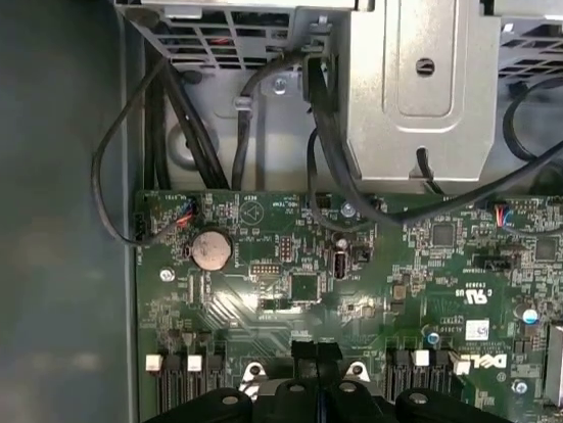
the spot at 208,319 vs the spot at 215,413 depth delta = 11.9 cm
the spot at 141,177 vs the spot at 21,325 depth delta = 10.2 cm
the spot at 177,249 vs the spot at 220,397 depth delta = 10.7 cm
depth reading for the spot at 7,387 = 11.1 cm
